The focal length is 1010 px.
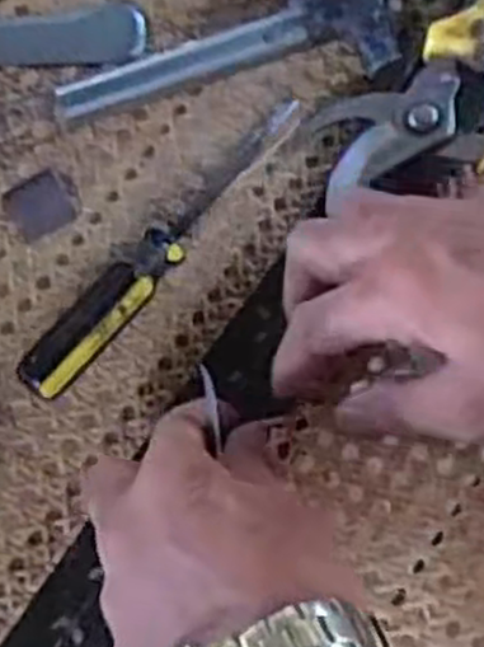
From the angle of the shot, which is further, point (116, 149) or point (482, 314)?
point (116, 149)

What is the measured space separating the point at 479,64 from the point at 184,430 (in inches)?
8.38

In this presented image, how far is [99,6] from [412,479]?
263 mm

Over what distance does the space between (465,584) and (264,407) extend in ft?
0.379

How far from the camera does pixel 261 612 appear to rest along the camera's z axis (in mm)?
297

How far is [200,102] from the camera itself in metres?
0.469

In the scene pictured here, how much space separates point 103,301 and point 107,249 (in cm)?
3.7

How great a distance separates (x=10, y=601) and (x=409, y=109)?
26.7cm

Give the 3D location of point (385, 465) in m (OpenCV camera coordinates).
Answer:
(0.057, 0.056, 0.398)

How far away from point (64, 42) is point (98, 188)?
0.244 ft

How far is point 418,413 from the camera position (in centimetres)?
37.1

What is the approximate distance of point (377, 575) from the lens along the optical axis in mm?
376

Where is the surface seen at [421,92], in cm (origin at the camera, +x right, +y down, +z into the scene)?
(7.7, -9.9, 44.4)

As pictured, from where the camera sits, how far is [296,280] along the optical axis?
406 millimetres

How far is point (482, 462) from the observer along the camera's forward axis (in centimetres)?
38.1

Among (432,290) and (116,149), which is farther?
(116,149)

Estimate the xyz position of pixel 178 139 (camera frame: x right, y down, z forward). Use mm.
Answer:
(-29, -83, 465)

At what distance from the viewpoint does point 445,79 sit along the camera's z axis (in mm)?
446

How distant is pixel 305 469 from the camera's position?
411 millimetres

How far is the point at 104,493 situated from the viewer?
362 mm

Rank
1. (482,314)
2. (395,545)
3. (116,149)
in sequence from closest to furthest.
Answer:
(482,314), (395,545), (116,149)

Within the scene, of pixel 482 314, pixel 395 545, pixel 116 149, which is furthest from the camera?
pixel 116 149
